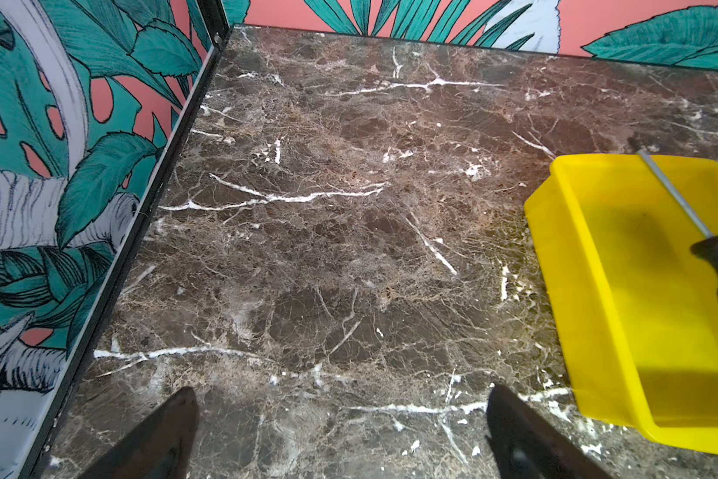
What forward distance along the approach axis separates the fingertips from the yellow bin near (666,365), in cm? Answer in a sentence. The along-axis distance from the fingertips to the yellow bin near (666,365) works out to 14.4 cm.
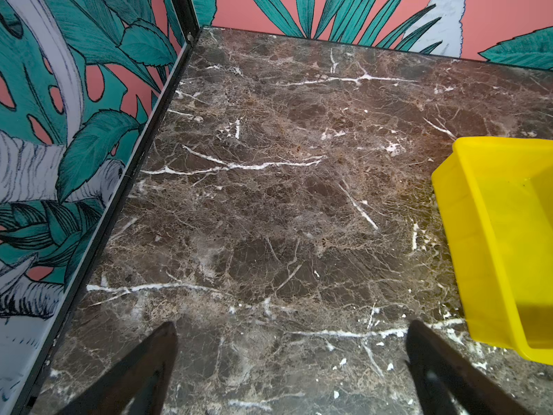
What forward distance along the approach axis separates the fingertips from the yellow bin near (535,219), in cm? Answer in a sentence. The along-axis distance from the fingertips to the yellow bin near (535,219) works out to 23.2 cm.
